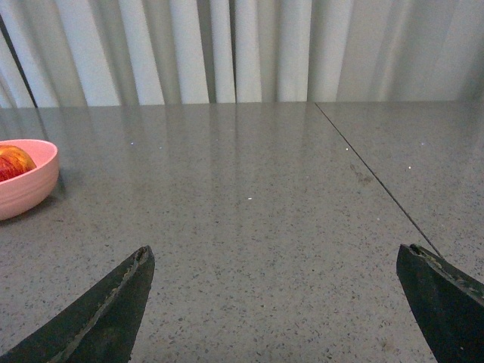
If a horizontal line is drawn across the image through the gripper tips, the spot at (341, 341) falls below it.
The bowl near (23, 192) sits 11.7 in from the camera.
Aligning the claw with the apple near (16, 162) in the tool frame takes 10.0 in left and 2.8 in down.
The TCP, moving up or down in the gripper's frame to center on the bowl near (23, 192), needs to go 3.4 in down.
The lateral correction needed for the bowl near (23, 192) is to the left.
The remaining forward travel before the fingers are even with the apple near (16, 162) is 8.5 in.
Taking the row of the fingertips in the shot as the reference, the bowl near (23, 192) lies above it.
